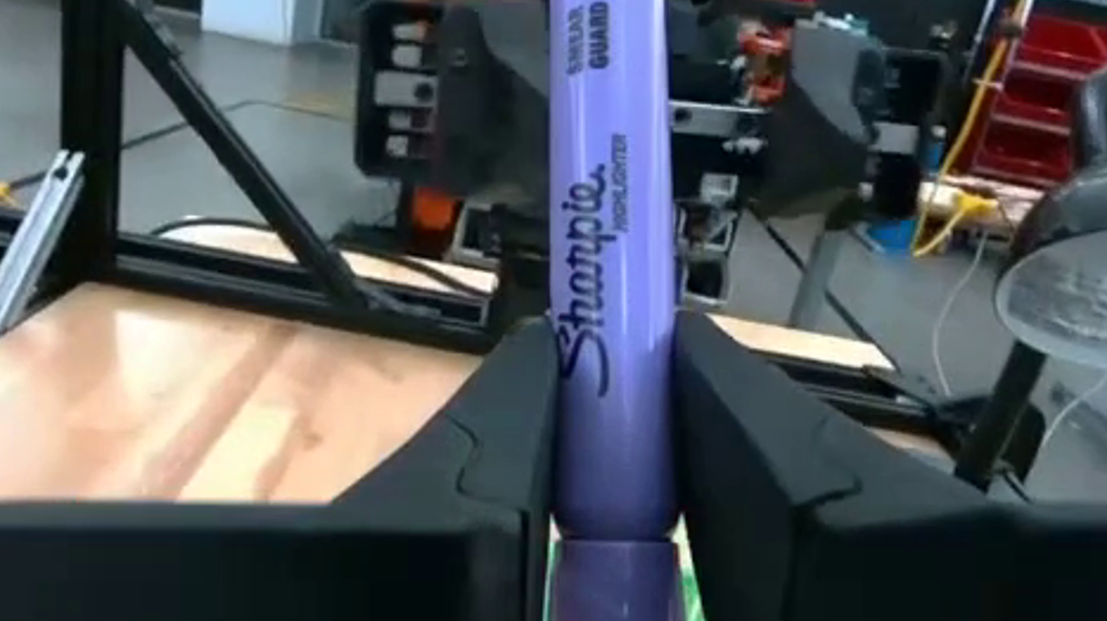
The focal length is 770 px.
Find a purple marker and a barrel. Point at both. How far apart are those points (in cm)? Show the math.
Purple marker: at (605, 167), depth ≈ 10.4 cm
Barrel: at (610, 461), depth ≈ 9.2 cm
Offset across the image ≈ 3.6 cm
Depth offset = 10.4 − 9.2 = 1.2 cm
Distance = √(offset across the image² + depth offset²) = √(3.6² + 1.2²) = 3.8 cm
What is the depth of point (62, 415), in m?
0.464
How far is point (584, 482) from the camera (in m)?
0.092
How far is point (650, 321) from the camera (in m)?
0.098
